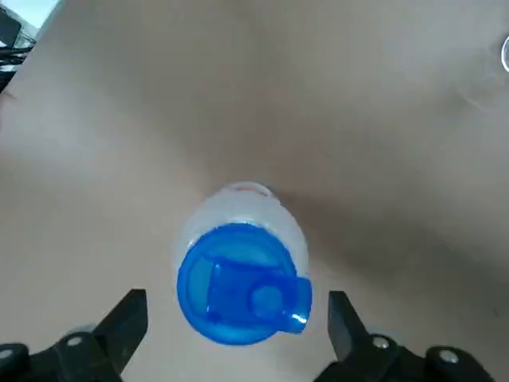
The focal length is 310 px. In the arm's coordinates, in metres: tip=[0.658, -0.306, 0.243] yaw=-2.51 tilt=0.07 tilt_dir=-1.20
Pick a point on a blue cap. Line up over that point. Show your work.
Blue cap: at (239, 282)
Going straight down, the gripper lands at: (239, 295)
Offset right in the image ≈ 0.001 m
Offset up in the image ≈ 0.009 m
Image right, in the arm's axes = (cos(yaw), sin(yaw)) = (cos(-2.51), sin(-2.51)) = (-0.807, -0.590)
Image up, in the arm's axes = (-sin(yaw), cos(yaw)) = (0.590, -0.807)
Move = offset right × image right + offset up × image up = 0.001 × (-0.807, -0.590) + 0.009 × (0.590, -0.807) = (0.005, -0.008) m
Goal = tip + move = (0.658, -0.306) + (0.005, -0.008) = (0.663, -0.314) m
Length of the move = √(0.005² + (-0.008)²) = 0.009 m
Lined up already (within 0.02 m)? 0.009 < 0.02, so yes
